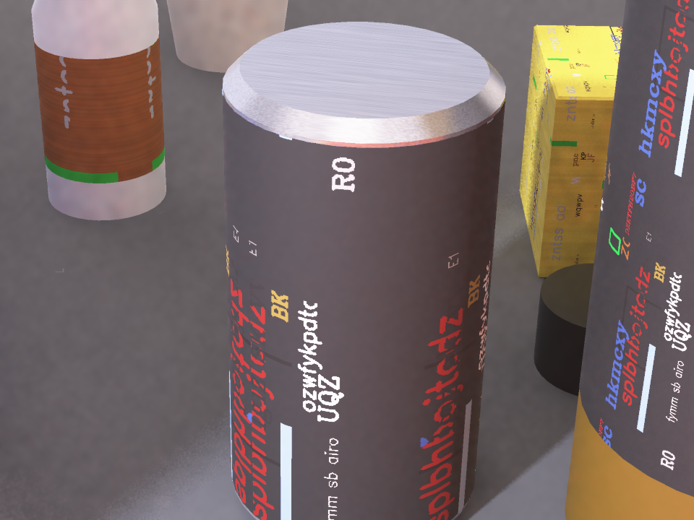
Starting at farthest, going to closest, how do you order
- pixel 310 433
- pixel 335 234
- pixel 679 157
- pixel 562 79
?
pixel 562 79 > pixel 310 433 > pixel 335 234 > pixel 679 157

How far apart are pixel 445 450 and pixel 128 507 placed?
0.09 m

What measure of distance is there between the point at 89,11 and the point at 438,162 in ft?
0.69

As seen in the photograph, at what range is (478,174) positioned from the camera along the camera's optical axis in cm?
33.1

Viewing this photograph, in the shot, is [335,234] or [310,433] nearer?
[335,234]

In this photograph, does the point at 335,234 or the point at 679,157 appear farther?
the point at 335,234

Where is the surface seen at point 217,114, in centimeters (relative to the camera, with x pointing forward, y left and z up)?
(60.9, 5.4, 6.0)

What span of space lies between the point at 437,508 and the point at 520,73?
12.61 inches

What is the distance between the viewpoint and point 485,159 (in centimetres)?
33.2

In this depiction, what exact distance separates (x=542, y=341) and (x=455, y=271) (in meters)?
0.11

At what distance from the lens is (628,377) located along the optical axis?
0.34 meters

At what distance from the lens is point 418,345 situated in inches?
13.51

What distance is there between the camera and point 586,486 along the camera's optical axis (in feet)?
1.20

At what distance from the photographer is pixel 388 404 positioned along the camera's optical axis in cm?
34.9

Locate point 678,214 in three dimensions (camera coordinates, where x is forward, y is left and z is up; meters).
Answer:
(0.310, -0.070, 0.010)

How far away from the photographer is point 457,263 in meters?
0.34

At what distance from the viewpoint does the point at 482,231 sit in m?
0.34
